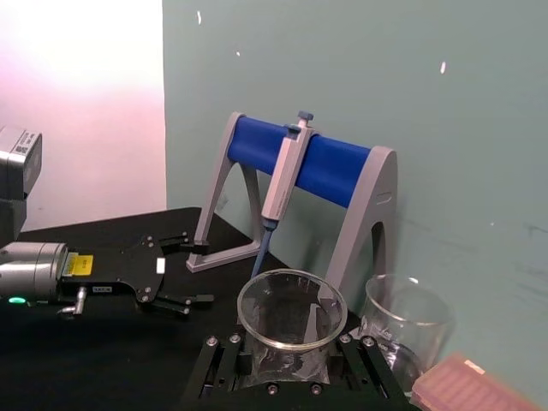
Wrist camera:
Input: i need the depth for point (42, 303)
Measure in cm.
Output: 32.6 centimeters
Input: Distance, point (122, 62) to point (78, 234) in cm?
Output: 50.2 centimeters
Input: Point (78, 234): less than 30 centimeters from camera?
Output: No
